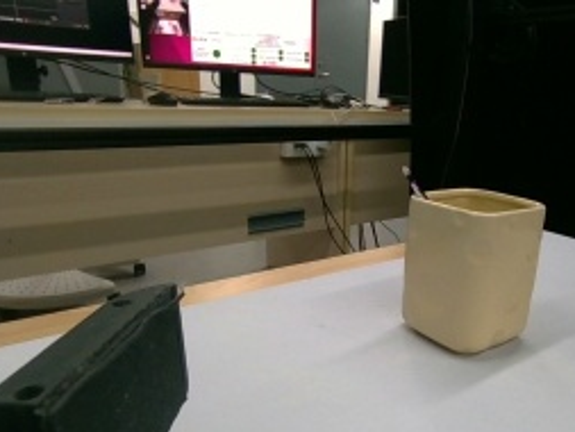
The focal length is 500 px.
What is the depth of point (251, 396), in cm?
31.3
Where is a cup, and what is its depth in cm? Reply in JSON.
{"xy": [473, 228], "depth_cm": 33.1}
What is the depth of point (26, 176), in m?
1.186
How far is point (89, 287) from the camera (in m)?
1.725
